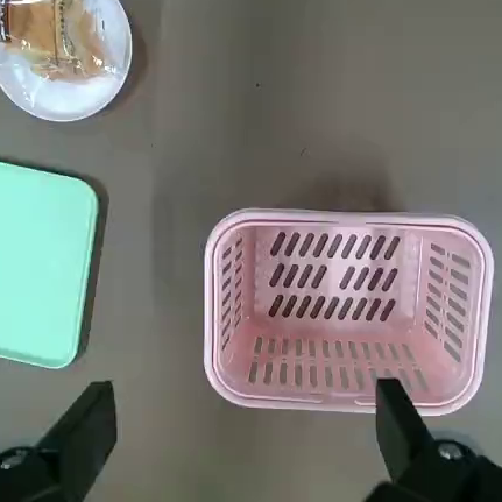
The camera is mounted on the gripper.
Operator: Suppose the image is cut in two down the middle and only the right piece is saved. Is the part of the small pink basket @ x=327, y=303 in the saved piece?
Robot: yes
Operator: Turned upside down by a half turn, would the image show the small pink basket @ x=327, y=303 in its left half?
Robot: yes
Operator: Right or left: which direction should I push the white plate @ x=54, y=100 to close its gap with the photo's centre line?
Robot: right
